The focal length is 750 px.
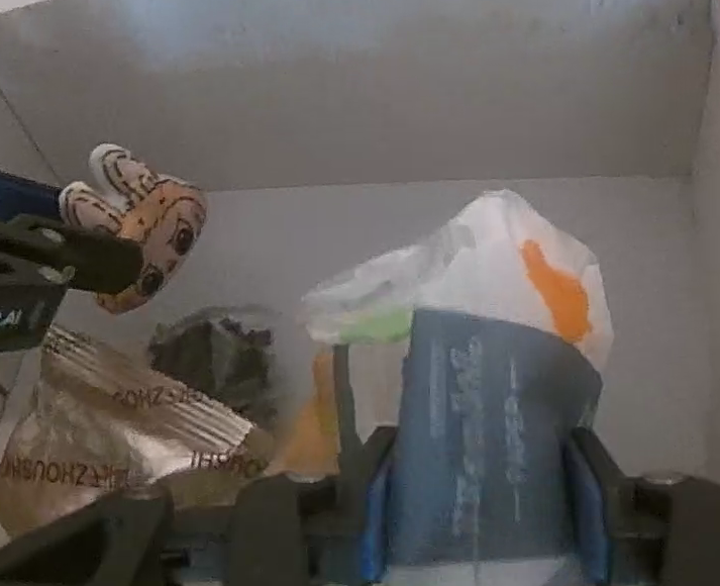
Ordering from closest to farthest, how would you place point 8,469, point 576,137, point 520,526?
point 520,526
point 8,469
point 576,137

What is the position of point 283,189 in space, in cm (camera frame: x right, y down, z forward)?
(-3.3, -4.3, 31.6)

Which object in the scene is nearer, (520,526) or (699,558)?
(699,558)

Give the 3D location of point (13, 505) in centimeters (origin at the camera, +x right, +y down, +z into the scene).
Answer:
(-10.9, 6.5, 20.8)

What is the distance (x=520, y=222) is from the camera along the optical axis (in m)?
0.150

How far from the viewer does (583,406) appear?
0.434ft

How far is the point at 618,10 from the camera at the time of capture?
0.705ft

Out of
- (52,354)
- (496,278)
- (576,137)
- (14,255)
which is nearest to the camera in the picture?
(496,278)

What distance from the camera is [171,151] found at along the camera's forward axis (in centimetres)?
30.5

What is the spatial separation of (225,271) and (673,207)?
17.7cm

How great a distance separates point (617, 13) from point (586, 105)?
0.042m

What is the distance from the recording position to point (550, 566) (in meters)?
0.111

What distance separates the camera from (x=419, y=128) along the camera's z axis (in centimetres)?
27.7

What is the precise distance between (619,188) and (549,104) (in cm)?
4.8

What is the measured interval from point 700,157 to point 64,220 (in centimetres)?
22.1

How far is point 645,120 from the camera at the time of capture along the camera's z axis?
0.824ft

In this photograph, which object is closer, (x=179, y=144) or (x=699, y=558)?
(x=699, y=558)

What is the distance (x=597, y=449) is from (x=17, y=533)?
0.175 metres

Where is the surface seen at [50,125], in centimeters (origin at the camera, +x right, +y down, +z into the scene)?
(-13.5, -6.9, 29.9)

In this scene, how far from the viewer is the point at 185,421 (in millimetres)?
223

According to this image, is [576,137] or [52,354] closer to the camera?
[52,354]

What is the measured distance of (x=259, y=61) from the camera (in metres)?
0.259

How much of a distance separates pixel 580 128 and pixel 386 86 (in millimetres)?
72
